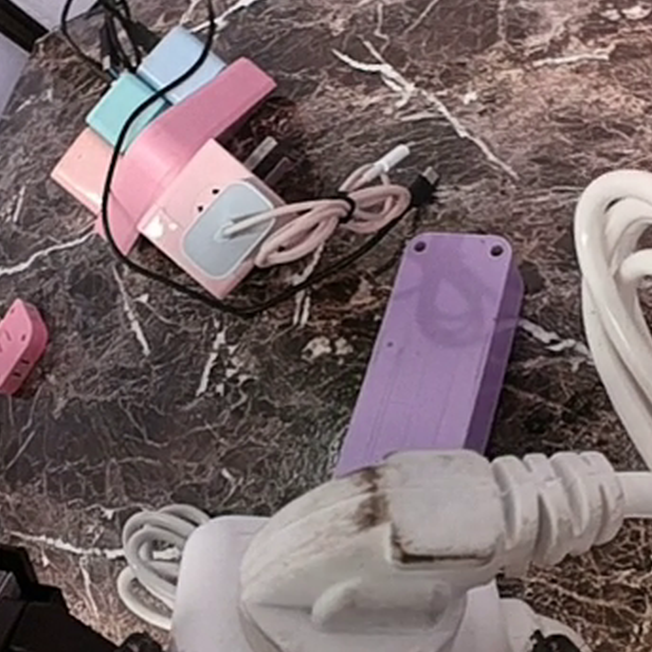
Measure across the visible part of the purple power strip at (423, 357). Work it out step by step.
Physical size ≈ 5.5 cm
Opposite edges: (375, 342), (501, 382)
Size in pixels = √((501 - 375)² + (382 - 342)²) = 132 px
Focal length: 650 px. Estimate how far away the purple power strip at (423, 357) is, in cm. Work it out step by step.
Distance from the camera = focal length × physical size / size in pixels = 650 × 5.5 / 132 = 27.1 cm
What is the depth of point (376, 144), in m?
0.357
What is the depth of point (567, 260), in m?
0.284
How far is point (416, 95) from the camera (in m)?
0.355
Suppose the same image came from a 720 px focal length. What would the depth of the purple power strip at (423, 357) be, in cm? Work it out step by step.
Distance from the camera = focal length × physical size / size in pixels = 720 × 5.5 / 132 = 30.0 cm
